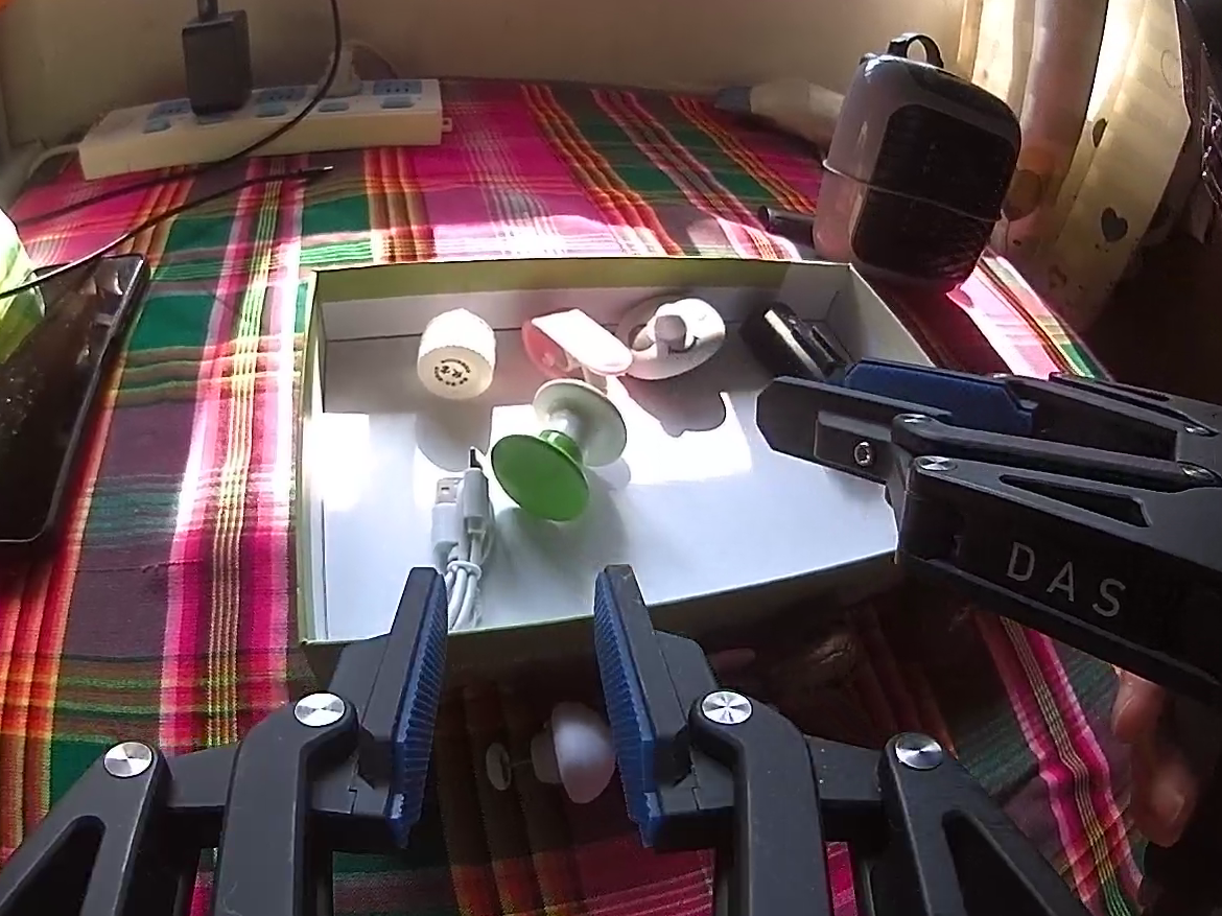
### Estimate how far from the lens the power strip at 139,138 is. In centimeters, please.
34.3 centimeters

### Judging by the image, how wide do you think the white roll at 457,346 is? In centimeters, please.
2.7 centimeters

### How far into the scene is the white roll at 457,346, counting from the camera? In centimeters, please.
21.6 centimeters

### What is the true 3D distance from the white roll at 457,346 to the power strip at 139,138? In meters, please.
0.309 meters

